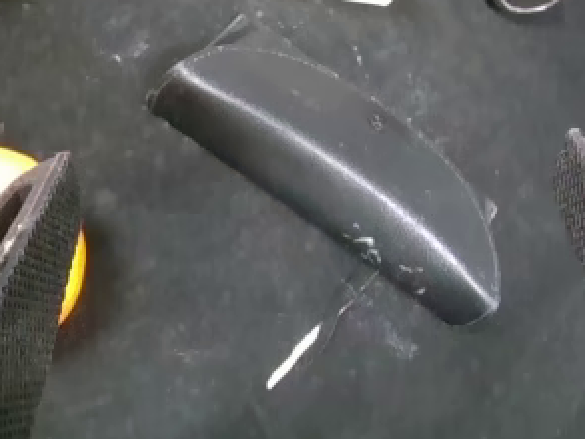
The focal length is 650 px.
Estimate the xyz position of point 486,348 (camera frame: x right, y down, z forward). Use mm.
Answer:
(93, 62, 319)

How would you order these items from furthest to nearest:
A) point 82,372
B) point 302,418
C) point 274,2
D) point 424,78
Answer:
1. point 424,78
2. point 274,2
3. point 302,418
4. point 82,372

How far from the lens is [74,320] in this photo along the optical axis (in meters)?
0.26

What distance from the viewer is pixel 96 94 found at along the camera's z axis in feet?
0.92

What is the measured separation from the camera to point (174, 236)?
27.8 cm

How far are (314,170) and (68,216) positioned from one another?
0.543 ft

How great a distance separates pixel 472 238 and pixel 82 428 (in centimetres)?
18.0

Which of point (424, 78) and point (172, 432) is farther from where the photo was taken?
point (424, 78)

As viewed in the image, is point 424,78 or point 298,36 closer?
point 298,36

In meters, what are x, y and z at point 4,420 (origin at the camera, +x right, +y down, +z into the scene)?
(-0.040, 0.028, 0.088)

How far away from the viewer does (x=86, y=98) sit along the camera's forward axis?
27.8cm

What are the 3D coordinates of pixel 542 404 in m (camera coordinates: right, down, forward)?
(0.121, 0.090, 0.323)

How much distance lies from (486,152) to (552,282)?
0.249 feet

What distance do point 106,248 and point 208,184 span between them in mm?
53

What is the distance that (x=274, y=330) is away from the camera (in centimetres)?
28.3

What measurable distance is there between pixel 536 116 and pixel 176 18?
0.21 metres

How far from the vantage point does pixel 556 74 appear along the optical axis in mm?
384

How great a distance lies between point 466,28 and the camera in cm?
36.8

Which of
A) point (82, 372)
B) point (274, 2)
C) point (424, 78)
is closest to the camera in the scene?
point (82, 372)

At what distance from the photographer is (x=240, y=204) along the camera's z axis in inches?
11.51

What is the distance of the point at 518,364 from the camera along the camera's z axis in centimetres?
32.4

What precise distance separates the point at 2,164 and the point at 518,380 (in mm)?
253

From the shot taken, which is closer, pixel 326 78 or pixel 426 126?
pixel 326 78
